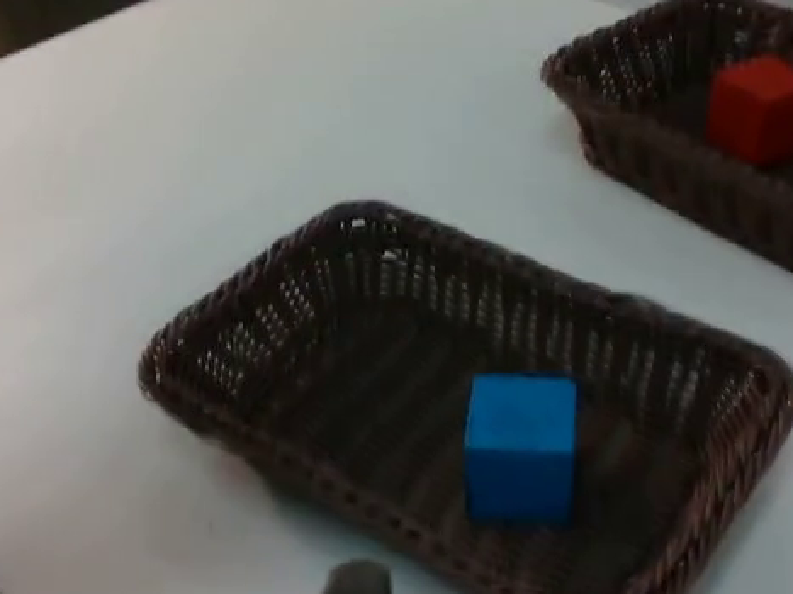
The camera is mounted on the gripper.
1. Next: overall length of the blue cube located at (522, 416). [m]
0.069 m
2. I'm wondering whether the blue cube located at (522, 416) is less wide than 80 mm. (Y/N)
Y
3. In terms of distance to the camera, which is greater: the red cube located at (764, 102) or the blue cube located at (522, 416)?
The red cube
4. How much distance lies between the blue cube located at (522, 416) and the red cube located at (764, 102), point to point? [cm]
31.5 cm
